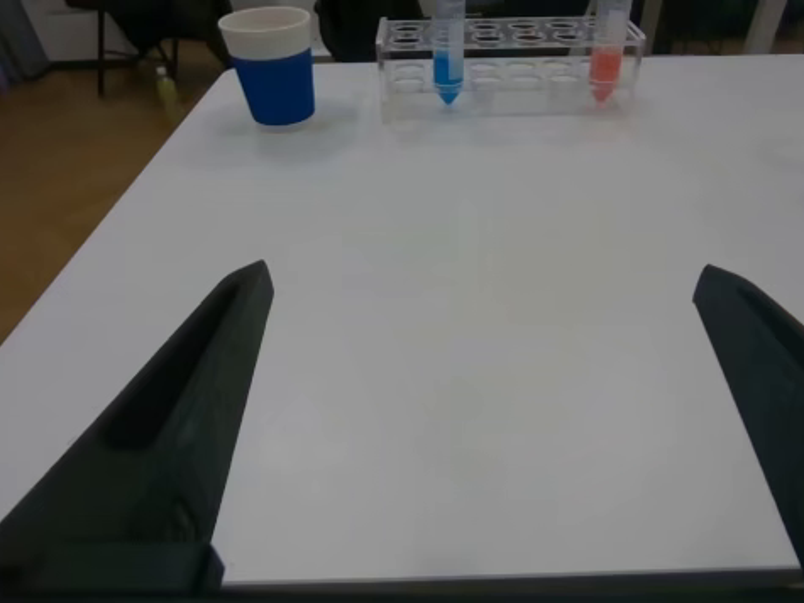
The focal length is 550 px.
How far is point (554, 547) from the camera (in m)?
0.220
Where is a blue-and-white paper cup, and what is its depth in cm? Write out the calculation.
Position in the image: (268, 33)
Endpoints: (236, 68), (312, 65)
Size in the image = sqrt((312 - 236)**2 + (68 - 65)**2) = 76 px
Physical size ~ 6.4 cm
Depth = focal length * physical size / size in the image = 550 * 6.4 / 76 = 46.3 cm
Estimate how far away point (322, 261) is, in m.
0.359
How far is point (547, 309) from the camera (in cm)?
32.4
